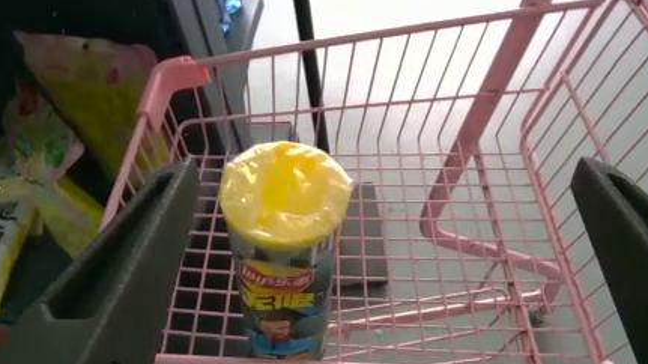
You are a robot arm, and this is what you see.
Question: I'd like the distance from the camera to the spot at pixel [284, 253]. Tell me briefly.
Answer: Approximately 23.1 centimetres.

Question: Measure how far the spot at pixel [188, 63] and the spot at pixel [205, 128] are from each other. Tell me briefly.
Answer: Roughly 9.2 centimetres in a straight line.

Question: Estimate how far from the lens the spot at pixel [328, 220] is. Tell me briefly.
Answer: Estimated at 23.2 centimetres.

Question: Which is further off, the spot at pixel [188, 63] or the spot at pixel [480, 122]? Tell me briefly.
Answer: The spot at pixel [480, 122] is farther.

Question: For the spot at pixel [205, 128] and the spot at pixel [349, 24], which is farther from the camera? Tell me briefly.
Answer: The spot at pixel [349, 24] is more distant.

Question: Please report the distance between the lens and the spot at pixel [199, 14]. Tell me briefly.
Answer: Roughly 55.1 centimetres from the viewpoint.

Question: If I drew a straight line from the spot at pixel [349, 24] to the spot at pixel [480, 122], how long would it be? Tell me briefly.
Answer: I get 130.1 centimetres.

